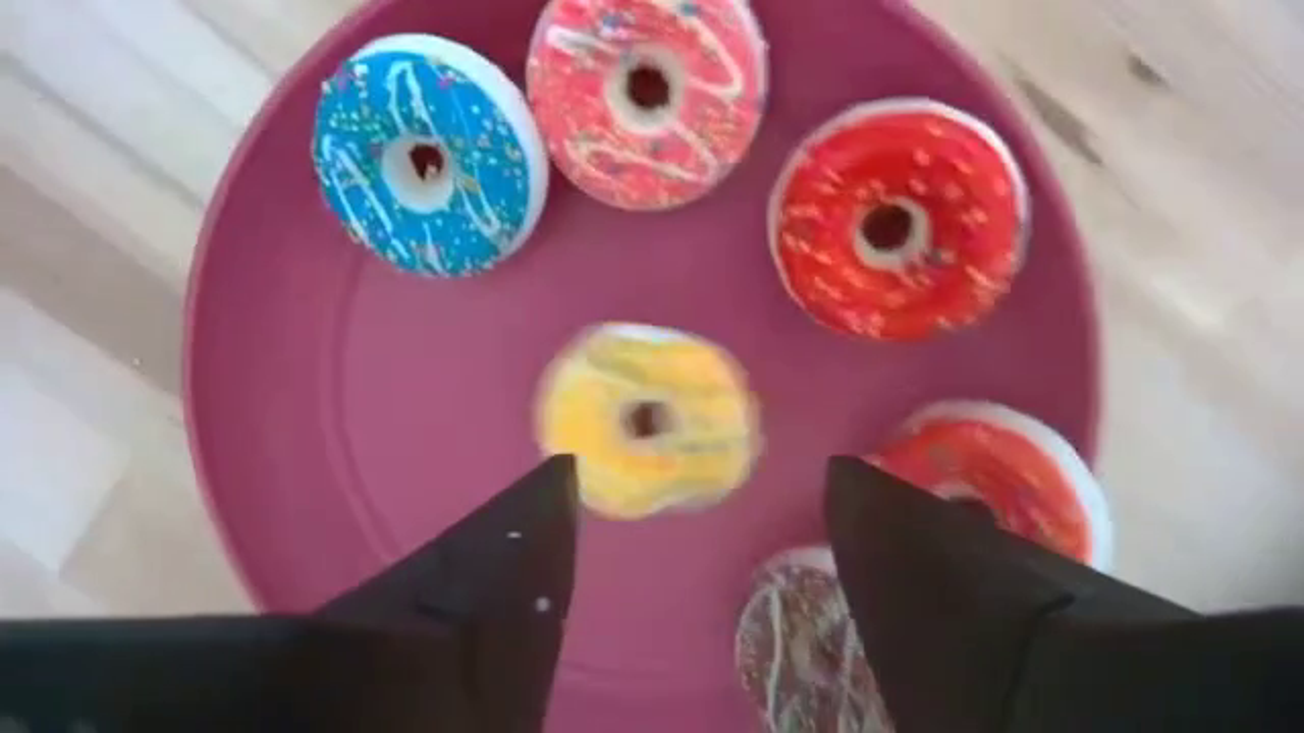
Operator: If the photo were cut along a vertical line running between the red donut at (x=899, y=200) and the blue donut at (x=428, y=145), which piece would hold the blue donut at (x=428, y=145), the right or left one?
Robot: Left.
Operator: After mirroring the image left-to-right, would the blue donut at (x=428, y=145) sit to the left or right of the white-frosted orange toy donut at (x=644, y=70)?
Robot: Right.
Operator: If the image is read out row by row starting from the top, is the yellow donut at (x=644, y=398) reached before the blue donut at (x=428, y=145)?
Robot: No.
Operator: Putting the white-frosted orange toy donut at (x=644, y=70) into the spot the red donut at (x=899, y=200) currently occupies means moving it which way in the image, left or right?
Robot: Right.
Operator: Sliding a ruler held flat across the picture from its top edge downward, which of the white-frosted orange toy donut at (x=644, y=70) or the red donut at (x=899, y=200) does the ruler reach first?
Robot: The white-frosted orange toy donut.
